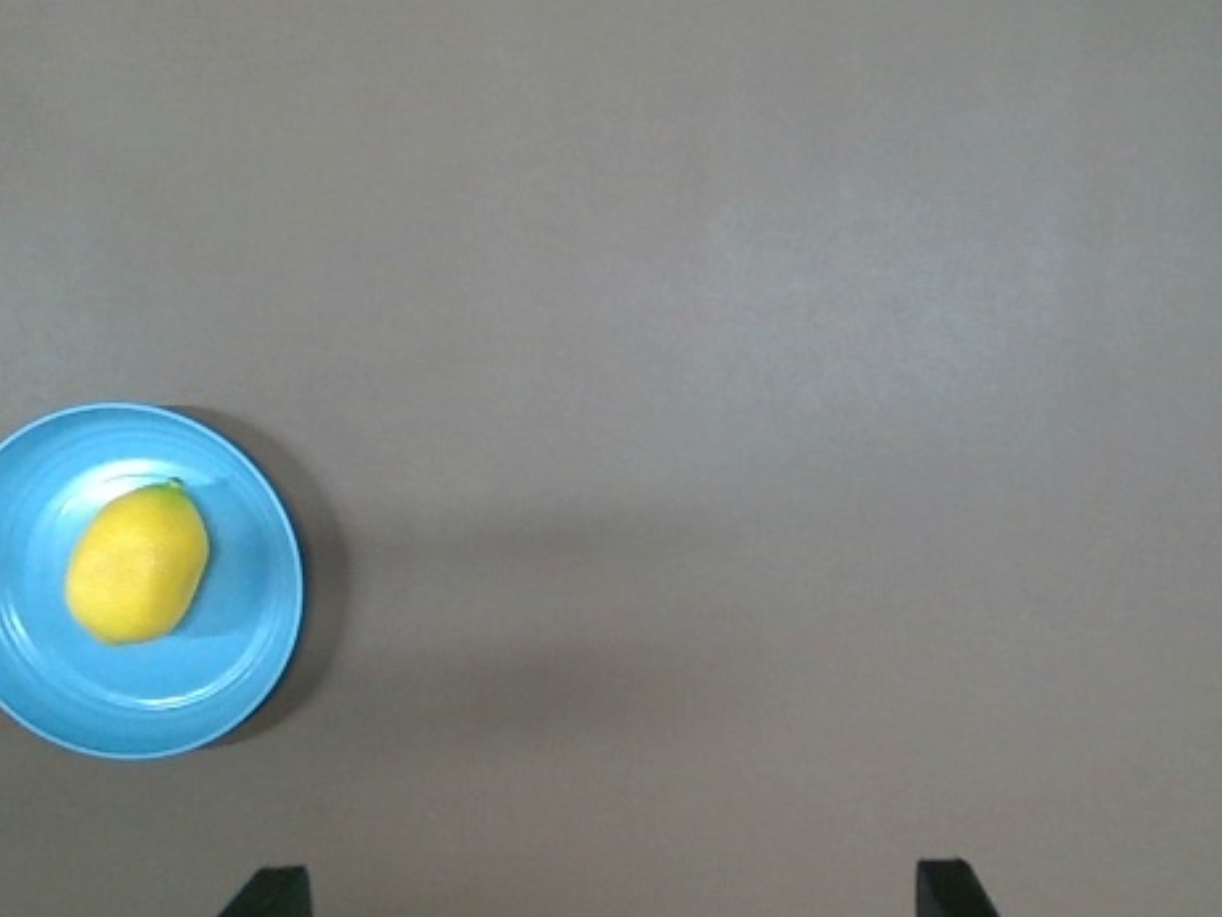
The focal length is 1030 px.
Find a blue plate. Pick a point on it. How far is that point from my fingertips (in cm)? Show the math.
Where the fingertips would meet: pixel (617, 876), depth ~ 16.4 cm
Blue plate: pixel (168, 695), depth ~ 57.5 cm
Forward = object depth - fingertip depth = 57.5 - 16.4 = 41.1 cm
Right of the fingertips ~ -28.0 cm
Down from the fingertips ~ 4.9 cm
Total distance = sqrt(forward**2 + right**2 + down**2) = sqrt(41.1**2 + (-28.0)**2 + 4.9**2) = 50.0 cm
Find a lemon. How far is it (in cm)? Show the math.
Pixel: (139, 557)
Opposite edges: (106, 506), (168, 629)
Apparent span = sqrt((168 - 106)**2 + (629 - 506)**2) = 138 px
Actual span ~ 7.1 cm
Depth = focal length * actual span / apparent span = 1030 * 7.1 / 138 = 53.0 cm
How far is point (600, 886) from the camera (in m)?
0.595
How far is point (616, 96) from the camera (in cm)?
55.8
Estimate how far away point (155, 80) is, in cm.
55.8
